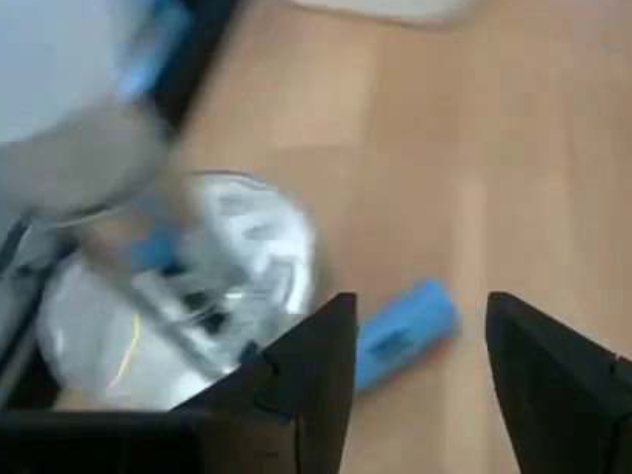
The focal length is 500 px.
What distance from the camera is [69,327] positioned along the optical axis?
18.0 cm

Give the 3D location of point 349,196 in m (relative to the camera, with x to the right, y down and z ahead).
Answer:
(0.015, -0.017, 0.214)

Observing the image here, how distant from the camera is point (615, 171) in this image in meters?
0.180

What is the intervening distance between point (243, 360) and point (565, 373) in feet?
0.382

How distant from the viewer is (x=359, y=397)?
6.46 inches

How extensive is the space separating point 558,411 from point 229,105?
242 millimetres

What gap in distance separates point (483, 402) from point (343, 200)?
100 millimetres

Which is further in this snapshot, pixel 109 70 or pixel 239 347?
pixel 239 347

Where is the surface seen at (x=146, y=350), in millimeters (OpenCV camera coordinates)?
(-55, 37, 172)

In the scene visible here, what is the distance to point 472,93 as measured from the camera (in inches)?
8.95

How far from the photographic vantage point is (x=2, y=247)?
255mm

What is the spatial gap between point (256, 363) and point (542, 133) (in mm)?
177

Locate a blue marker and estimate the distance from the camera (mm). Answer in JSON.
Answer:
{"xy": [402, 336], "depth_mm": 160}

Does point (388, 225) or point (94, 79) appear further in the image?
point (388, 225)

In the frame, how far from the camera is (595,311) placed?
154 mm

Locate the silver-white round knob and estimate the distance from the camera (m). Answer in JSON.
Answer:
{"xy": [185, 307], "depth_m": 0.171}

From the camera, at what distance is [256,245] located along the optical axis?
0.188 meters

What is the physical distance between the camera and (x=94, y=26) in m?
0.100

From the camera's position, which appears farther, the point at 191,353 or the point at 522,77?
the point at 522,77
